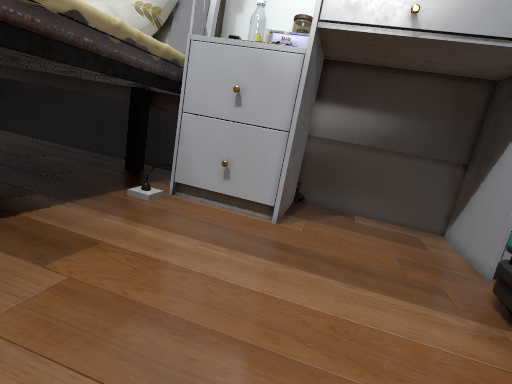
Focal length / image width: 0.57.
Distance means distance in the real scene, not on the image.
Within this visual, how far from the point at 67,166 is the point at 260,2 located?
101.2cm

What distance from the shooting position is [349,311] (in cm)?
56.8

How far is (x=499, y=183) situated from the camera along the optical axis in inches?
35.29

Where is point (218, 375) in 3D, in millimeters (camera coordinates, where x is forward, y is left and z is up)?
(376, 47, -231)

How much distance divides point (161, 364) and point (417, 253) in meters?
0.868

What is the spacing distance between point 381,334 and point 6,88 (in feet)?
7.194

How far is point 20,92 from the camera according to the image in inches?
66.19

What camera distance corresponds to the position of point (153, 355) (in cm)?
38.8

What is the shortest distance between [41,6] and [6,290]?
53.9 cm

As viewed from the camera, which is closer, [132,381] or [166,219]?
[132,381]

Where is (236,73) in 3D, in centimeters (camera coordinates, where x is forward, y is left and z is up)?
(95.2, 6.2, 37.8)

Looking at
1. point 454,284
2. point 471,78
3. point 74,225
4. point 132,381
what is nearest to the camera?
point 132,381

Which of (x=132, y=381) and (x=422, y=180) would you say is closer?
(x=132, y=381)

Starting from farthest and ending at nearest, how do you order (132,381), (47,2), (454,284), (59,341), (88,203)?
(88,203)
(454,284)
(47,2)
(59,341)
(132,381)

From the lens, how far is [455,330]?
570 mm

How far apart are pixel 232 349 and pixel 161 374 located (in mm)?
101

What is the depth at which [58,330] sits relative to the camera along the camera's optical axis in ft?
1.311

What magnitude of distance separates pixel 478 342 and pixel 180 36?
4.446ft

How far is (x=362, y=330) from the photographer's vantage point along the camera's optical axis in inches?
20.45

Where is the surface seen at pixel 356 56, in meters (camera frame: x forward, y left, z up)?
(1.085, -0.365, 0.493)

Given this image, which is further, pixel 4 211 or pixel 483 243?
pixel 483 243

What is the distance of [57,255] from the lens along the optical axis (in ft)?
1.890

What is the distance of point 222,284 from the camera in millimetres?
581
